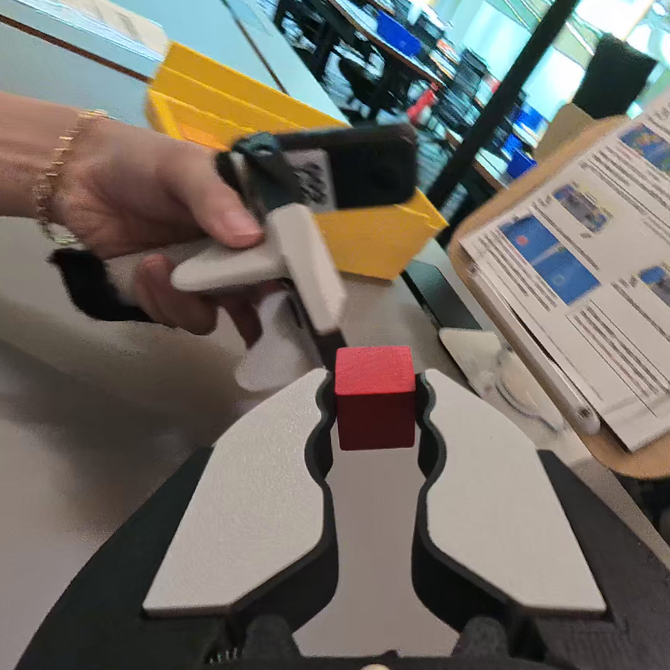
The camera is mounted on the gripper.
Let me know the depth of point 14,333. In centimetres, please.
It's 28 cm away.

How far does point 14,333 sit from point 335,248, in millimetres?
That's roughly 311 mm.

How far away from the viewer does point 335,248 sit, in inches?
Close to 20 in.

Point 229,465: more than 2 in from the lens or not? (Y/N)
Y

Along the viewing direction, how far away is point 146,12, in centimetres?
About 88 cm.

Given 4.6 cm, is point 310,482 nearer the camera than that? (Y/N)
N

